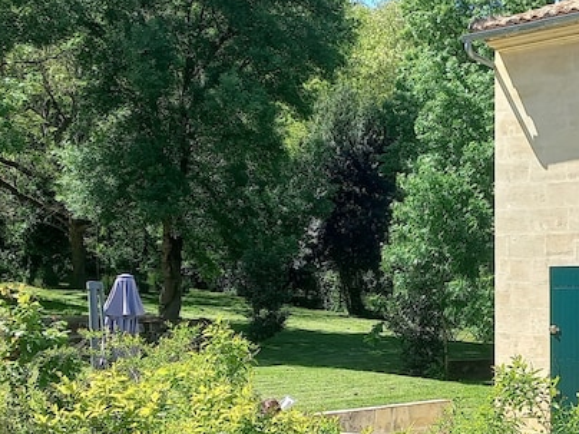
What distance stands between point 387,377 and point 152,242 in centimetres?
863

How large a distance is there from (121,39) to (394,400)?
11.9 metres

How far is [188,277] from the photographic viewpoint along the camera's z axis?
1371 inches

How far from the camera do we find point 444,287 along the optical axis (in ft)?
70.3

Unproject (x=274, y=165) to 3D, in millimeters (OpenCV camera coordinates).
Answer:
(-322, -1289, 24928)

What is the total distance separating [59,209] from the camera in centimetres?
2944

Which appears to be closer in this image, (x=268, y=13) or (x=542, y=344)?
(x=542, y=344)

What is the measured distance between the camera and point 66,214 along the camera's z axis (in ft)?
97.5

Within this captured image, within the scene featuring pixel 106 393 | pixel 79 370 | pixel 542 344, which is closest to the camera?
pixel 106 393

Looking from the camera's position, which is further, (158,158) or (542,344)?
(158,158)

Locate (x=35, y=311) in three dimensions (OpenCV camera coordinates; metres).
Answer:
(-1.65, 0.64, 6.54)

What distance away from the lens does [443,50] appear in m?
22.5

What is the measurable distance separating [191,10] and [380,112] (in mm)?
10171

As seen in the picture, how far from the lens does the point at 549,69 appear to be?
39.3ft

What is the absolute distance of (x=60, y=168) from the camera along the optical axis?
2741 centimetres

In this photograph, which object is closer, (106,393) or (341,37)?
(106,393)

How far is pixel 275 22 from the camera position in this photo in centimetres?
2468

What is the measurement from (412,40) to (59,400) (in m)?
19.7

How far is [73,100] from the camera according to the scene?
2596cm

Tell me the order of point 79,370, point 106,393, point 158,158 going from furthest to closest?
point 158,158
point 79,370
point 106,393

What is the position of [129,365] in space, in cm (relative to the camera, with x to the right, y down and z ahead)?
(-95, 91, 592)

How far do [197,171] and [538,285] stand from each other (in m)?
13.9

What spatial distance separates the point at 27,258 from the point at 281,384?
658 inches
